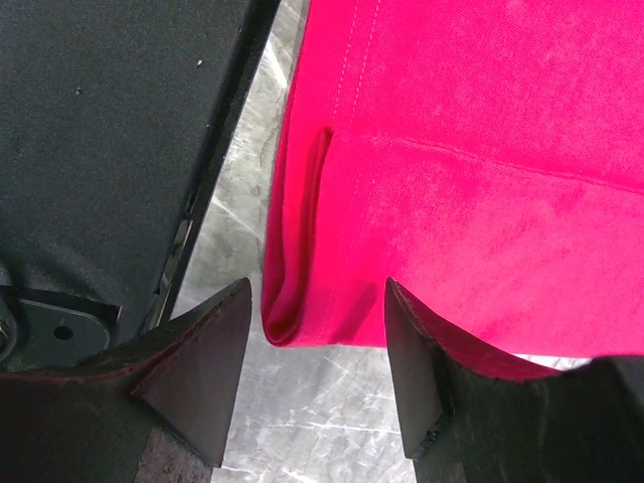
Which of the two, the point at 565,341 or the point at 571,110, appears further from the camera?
the point at 565,341

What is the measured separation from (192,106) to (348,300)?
94 mm

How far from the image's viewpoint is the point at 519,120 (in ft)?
0.491

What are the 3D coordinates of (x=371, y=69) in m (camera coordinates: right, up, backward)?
(0.014, 0.057, -0.131)

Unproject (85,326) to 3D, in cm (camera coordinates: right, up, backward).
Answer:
(-8.9, -3.2, -14.3)

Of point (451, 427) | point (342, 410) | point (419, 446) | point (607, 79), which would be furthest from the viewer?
point (342, 410)

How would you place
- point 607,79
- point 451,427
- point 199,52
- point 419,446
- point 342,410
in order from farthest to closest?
point 342,410
point 607,79
point 199,52
point 419,446
point 451,427

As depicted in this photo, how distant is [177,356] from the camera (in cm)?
8.0

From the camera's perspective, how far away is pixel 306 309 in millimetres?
158

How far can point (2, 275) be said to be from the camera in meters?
0.134

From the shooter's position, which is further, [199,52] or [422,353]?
[199,52]

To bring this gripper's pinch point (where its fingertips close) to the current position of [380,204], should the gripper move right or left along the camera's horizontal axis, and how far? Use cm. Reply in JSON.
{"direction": "right", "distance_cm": 2.5}

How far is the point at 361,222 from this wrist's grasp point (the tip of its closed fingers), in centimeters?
3.1

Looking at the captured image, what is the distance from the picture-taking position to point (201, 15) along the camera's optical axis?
4.57 inches

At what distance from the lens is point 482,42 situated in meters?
0.135

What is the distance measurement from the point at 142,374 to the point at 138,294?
0.091m

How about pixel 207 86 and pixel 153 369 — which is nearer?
pixel 153 369

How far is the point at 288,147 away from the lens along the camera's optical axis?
0.136 m

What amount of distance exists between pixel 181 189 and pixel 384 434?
6.38 inches

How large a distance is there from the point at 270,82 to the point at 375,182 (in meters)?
0.050

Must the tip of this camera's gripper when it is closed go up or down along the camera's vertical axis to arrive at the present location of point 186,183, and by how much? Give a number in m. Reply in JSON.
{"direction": "up", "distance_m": 0.038}

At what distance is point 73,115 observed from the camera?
0.391ft

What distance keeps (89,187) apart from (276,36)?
78 mm

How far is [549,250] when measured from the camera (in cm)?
17.7

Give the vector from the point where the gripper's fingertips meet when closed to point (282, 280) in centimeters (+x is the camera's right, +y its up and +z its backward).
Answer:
(-1.4, 0.2, -0.8)

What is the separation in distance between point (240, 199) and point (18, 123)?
0.069 meters

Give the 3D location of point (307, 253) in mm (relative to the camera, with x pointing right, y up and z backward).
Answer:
(-9, -5, -153)
